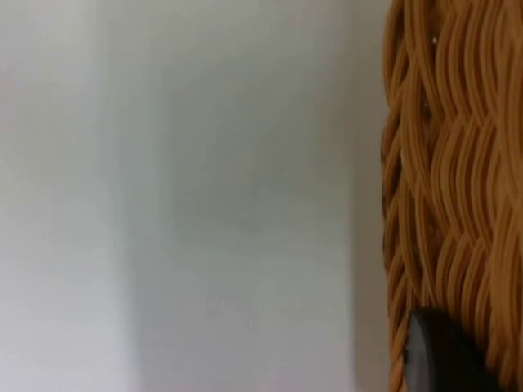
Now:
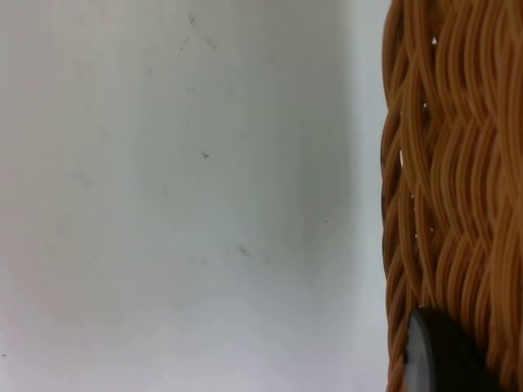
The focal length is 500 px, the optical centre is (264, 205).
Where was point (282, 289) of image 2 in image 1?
hidden
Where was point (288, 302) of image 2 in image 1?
hidden
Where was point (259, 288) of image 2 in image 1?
hidden
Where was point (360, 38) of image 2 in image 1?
out of view
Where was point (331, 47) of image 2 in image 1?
out of view
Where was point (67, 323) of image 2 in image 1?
out of view
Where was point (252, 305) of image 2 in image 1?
hidden
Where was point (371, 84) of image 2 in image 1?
out of view
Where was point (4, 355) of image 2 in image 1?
out of view
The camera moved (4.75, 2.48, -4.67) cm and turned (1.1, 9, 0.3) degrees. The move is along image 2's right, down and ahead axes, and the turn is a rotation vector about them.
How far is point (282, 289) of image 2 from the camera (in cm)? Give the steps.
In image 1: hidden, so can't triangulate
Depth by eye: about 30.9 cm
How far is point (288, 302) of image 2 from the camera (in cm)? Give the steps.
In image 1: hidden, so can't triangulate
Depth by eye: about 31.3 cm
